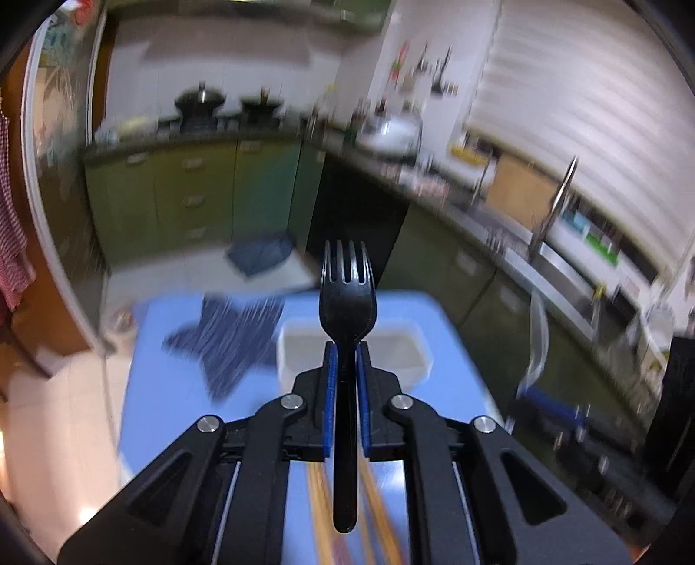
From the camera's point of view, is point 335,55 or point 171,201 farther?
point 335,55

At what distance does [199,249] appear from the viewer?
155.3cm

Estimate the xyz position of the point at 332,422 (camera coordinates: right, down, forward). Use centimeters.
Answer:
(-0.4, 4.1, 7.3)

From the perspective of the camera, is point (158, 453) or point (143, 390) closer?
point (158, 453)

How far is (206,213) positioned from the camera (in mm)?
1418

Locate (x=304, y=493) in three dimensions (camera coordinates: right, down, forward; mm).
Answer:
(-50, 255, 252)

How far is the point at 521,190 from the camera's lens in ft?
3.365

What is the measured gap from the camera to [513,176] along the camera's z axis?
3.449 feet

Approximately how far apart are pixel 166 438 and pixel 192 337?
17.6cm

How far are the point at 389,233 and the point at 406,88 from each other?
113.4 cm

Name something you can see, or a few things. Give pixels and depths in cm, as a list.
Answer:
- black plastic fork (347, 299): 12.2 cm
- dark blue star (230, 339): 40.0 cm

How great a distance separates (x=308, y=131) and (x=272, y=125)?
0.243 metres

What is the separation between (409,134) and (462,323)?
1.086 m

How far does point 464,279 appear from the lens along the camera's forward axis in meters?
0.837

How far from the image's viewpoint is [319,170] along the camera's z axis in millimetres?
1368

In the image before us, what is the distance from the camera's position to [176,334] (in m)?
0.373

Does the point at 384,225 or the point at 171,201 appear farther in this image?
the point at 171,201

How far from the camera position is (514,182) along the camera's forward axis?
105.0 centimetres
